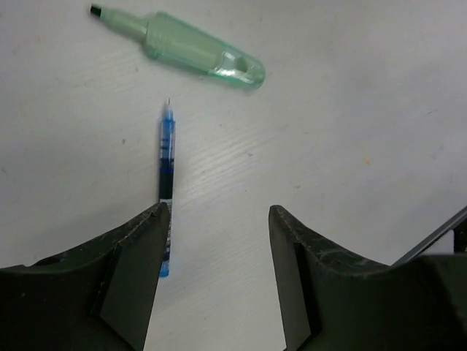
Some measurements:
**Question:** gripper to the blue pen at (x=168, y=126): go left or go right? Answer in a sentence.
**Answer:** Horizontally, the blue pen at (x=168, y=126) is offset from the gripper to the left.

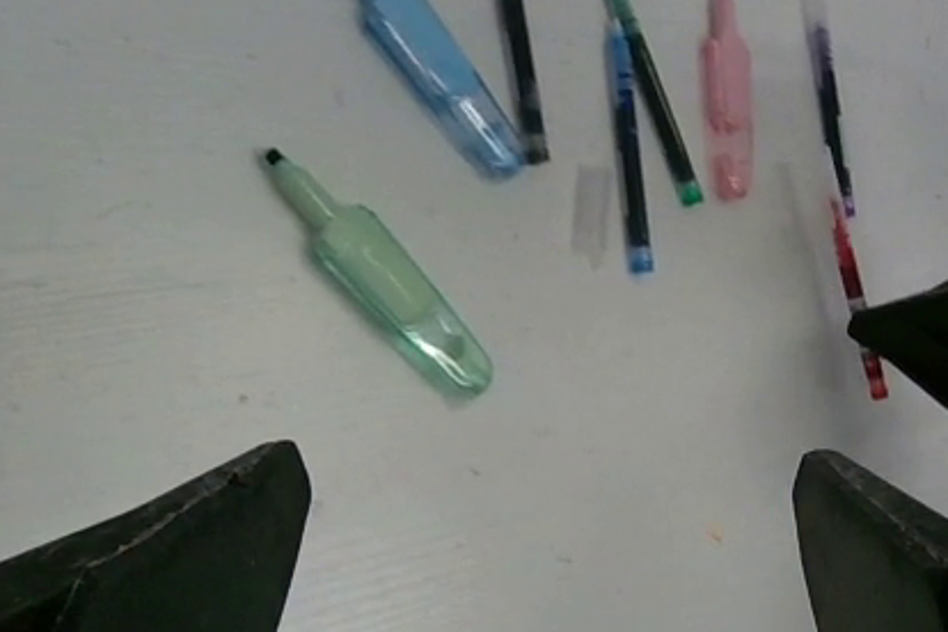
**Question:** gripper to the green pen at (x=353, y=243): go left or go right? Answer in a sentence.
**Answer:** Horizontally, the green pen at (x=353, y=243) is offset from the gripper to the left.

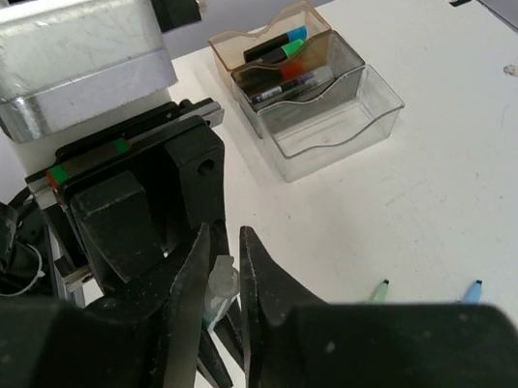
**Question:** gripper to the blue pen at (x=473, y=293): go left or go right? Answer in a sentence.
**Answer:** Horizontally, the blue pen at (x=473, y=293) is offset from the gripper to the right.

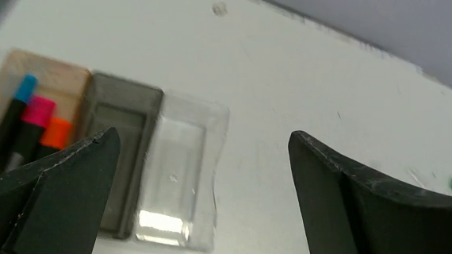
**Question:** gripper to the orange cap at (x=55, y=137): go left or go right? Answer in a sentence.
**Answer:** Horizontally, the orange cap at (x=55, y=137) is offset from the gripper to the left.

